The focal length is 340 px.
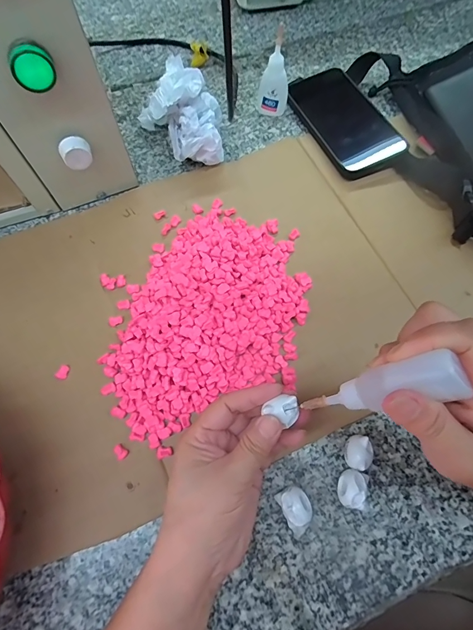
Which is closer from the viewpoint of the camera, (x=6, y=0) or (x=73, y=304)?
(x=6, y=0)

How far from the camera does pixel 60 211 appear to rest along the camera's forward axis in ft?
1.191

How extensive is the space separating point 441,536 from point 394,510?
0.037 m

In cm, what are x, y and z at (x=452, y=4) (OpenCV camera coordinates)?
(33.1, -47.6, 51.7)

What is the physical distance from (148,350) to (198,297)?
0.060 m

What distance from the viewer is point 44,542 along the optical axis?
0.250 meters

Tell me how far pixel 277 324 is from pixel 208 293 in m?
0.066

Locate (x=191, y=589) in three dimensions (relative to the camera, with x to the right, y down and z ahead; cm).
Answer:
(-2.6, 16.0, 19.7)

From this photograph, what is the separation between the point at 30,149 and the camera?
0.964ft

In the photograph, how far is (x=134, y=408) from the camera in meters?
0.281

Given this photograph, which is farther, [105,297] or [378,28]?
[378,28]

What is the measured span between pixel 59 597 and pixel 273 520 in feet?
0.523

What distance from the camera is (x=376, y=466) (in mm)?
271

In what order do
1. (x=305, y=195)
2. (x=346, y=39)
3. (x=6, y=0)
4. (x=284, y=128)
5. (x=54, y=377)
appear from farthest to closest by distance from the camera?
(x=346, y=39)
(x=284, y=128)
(x=305, y=195)
(x=54, y=377)
(x=6, y=0)

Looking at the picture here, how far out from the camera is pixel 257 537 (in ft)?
0.828

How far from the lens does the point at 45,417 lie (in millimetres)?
274

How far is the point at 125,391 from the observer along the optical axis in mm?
282

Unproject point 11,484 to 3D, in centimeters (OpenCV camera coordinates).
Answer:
(-16.9, 12.8, 25.4)

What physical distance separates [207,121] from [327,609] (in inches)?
17.12

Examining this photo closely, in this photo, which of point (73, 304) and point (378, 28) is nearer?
point (73, 304)

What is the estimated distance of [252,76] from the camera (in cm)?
44.9

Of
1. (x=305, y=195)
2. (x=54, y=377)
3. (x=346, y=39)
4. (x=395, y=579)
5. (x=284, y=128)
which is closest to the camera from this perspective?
(x=395, y=579)

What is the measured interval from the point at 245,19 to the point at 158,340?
51.2 cm
